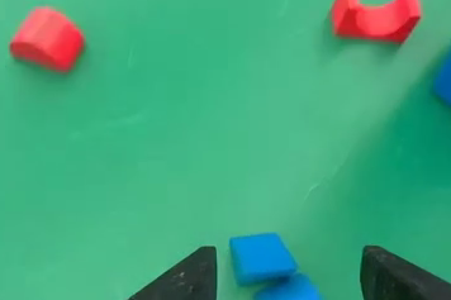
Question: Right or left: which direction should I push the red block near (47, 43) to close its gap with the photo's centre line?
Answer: Right.

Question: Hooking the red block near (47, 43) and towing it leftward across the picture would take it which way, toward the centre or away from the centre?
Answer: Away from the centre.

